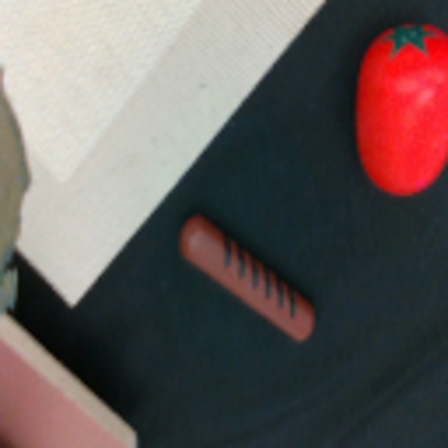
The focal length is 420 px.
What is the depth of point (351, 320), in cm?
31.7
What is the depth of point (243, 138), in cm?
27.4
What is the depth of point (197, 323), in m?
0.307
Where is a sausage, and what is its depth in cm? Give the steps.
Position in the image: (250, 278)
Edge pixels: (182, 228), (313, 327)
Size in pixels = √((313 - 182)² + (327 - 228)²) = 164 px
True size ≈ 11.4 cm
Depth = focal length × true size / size in pixels = 420 × 11.4 / 164 = 29.2 cm
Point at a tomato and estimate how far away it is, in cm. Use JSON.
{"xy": [404, 110], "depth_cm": 24.8}
